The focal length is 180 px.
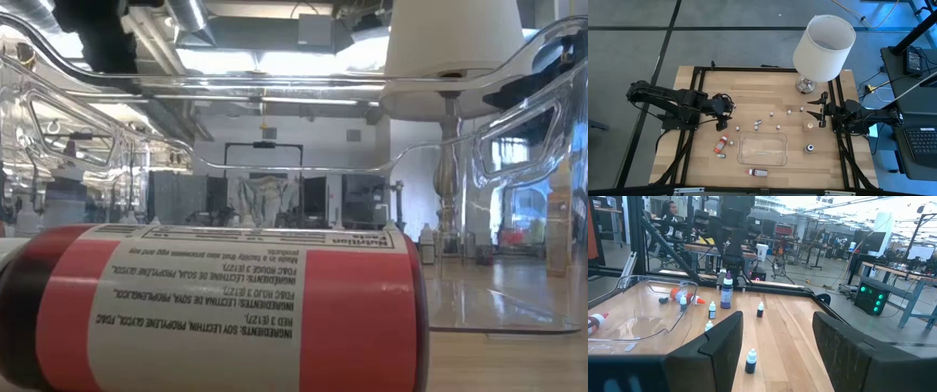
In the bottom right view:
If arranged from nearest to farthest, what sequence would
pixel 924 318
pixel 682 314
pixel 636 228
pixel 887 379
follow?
pixel 887 379, pixel 682 314, pixel 636 228, pixel 924 318

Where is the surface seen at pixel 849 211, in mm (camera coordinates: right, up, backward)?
(2285, 2165, -4592)

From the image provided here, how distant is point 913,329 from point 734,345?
403.8 cm

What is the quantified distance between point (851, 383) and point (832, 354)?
16 millimetres

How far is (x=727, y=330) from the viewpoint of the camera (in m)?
0.08

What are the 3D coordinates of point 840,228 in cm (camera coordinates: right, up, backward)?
(209.1, 176.2, -474.6)

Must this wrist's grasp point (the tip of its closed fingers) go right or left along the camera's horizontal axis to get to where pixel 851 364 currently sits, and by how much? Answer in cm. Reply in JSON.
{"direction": "right", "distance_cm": 2.5}

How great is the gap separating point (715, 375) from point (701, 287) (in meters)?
0.70

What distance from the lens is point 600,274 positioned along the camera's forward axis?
2.237ft

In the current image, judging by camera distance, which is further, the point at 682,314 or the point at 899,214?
the point at 899,214

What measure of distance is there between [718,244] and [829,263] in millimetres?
4878

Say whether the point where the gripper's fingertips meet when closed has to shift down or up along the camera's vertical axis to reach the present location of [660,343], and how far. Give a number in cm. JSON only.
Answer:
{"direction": "down", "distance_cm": 8.5}

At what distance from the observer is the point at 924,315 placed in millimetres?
3240

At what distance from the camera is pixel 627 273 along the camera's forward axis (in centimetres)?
63.1

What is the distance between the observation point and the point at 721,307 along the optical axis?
0.58 meters

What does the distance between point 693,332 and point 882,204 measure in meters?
5.32

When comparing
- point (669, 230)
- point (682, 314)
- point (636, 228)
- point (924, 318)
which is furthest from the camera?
point (924, 318)

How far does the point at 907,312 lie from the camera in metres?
3.02

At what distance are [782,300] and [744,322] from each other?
0.871ft

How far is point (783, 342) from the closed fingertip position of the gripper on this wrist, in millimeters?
353

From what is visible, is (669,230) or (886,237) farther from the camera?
(886,237)

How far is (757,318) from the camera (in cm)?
54.7

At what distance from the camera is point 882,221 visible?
4085mm

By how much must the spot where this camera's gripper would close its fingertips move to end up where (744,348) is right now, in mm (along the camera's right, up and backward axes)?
(-52, -104, -288)

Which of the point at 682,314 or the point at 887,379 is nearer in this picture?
the point at 887,379

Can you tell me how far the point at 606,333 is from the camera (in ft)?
1.22

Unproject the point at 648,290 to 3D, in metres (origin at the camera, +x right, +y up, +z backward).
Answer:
(-0.398, 0.011, -0.615)
